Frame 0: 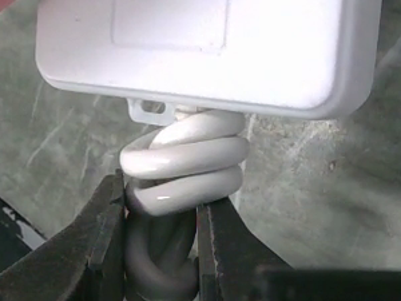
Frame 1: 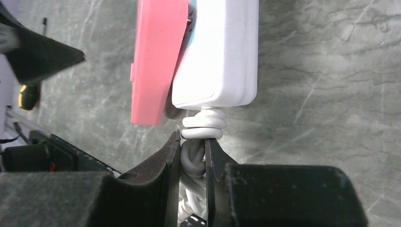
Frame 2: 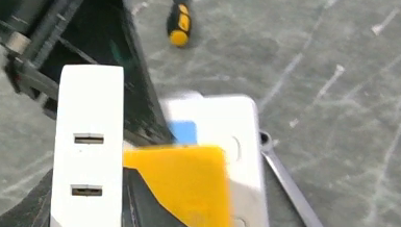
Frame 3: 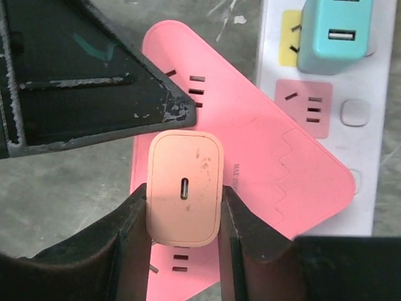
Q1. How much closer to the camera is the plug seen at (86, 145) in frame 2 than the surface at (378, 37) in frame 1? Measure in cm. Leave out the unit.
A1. 3.5

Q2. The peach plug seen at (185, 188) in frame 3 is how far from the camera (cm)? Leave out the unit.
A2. 12.5

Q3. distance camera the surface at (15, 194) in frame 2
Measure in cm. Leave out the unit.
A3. 36.8

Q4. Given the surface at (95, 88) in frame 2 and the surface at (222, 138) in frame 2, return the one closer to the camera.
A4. surface at (95, 88) in frame 2

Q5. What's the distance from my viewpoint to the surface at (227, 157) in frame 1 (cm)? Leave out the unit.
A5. 9.7

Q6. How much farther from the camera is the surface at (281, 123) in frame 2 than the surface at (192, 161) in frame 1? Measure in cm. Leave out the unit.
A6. 29.5

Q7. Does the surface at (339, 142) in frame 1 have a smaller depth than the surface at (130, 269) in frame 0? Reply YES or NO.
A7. NO.

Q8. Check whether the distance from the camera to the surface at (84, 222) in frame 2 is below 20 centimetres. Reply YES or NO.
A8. YES.

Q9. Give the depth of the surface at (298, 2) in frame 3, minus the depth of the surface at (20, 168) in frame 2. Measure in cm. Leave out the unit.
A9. -18.8

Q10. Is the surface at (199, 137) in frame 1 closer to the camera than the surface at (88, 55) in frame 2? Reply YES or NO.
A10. YES.

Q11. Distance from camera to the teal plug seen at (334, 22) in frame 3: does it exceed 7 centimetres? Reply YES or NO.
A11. YES.

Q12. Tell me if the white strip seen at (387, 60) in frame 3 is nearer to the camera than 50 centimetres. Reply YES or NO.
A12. YES.

